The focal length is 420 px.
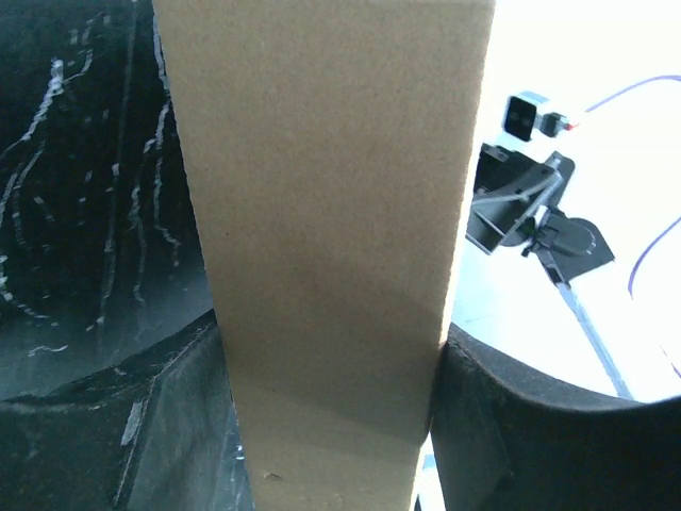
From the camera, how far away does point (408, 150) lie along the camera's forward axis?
0.08 meters

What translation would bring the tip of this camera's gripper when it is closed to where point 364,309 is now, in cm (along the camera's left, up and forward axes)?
(-1.0, 0.6, -4.6)

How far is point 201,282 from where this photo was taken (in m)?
0.23

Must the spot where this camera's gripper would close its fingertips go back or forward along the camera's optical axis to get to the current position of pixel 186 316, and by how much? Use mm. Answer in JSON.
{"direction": "forward", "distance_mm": 70}

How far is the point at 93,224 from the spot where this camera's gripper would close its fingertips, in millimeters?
91

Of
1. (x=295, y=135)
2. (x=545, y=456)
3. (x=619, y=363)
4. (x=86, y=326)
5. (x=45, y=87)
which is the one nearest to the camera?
(x=545, y=456)

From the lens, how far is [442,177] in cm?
8.3

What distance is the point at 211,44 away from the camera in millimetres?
78

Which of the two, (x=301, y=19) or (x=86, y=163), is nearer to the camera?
(x=301, y=19)

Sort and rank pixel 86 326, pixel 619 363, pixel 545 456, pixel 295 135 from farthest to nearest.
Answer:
pixel 619 363 → pixel 86 326 → pixel 295 135 → pixel 545 456

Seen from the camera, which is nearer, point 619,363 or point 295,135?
point 295,135

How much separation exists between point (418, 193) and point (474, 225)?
341mm

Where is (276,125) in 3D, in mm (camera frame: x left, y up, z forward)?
(11, 27, 84)

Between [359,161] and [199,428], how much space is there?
0.07 metres

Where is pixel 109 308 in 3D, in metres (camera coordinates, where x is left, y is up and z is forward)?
(0.089, -0.020, 0.165)

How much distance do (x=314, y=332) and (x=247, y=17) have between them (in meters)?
0.07

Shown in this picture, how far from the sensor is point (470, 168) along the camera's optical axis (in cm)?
8.2

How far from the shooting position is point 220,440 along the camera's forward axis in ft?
0.40

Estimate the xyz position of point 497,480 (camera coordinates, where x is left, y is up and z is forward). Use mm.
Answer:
(-30, -41, 75)

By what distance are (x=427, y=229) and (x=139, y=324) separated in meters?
0.15

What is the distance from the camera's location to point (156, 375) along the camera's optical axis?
0.263ft

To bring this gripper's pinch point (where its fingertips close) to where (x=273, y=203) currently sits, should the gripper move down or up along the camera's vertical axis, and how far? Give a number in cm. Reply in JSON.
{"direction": "up", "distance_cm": 3.1}

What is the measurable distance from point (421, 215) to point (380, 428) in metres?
0.07

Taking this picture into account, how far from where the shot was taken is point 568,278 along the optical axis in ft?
1.50

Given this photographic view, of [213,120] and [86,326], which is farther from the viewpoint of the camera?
[86,326]

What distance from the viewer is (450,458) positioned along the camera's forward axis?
0.10 m
